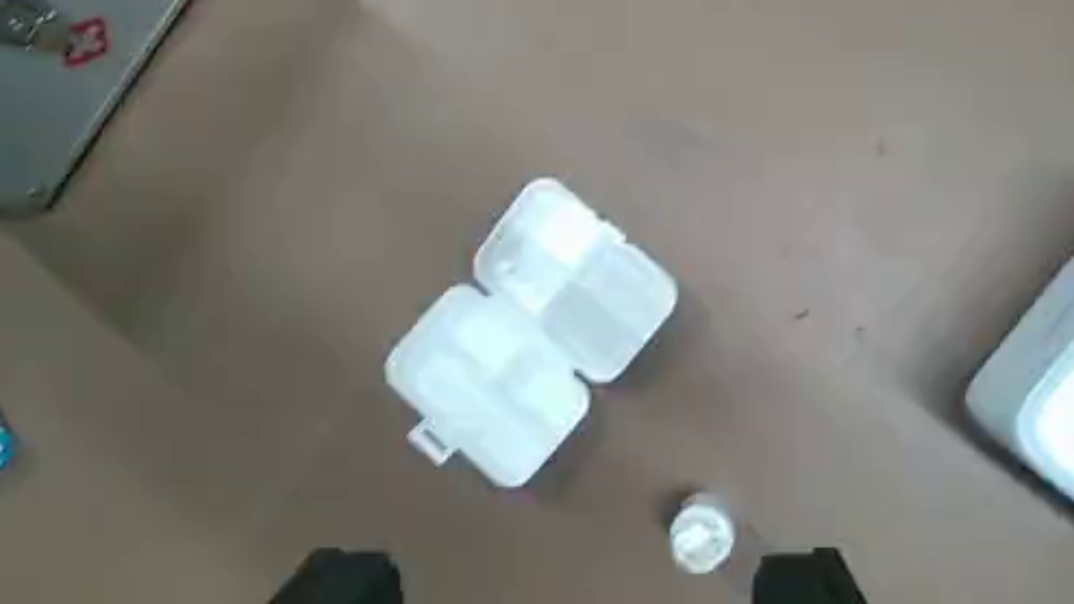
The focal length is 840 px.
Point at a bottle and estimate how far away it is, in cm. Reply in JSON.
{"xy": [701, 533], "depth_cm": 43.7}
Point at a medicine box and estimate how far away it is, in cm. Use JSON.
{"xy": [529, 363], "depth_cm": 48.7}
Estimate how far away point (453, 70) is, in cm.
50.8
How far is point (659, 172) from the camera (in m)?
0.489
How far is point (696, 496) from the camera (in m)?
0.486
